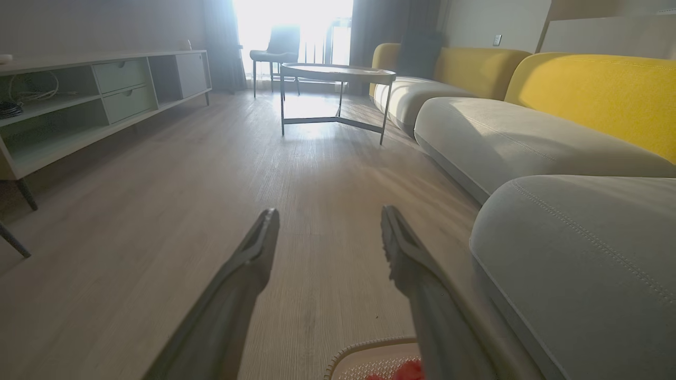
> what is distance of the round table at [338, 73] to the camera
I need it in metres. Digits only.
1.528
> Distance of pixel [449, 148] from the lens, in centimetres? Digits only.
133.3
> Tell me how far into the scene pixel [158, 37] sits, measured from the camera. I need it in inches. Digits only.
87.5
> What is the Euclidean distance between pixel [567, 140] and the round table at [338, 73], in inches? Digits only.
45.0
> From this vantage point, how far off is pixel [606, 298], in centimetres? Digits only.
38.2
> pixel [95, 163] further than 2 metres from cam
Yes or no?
No.
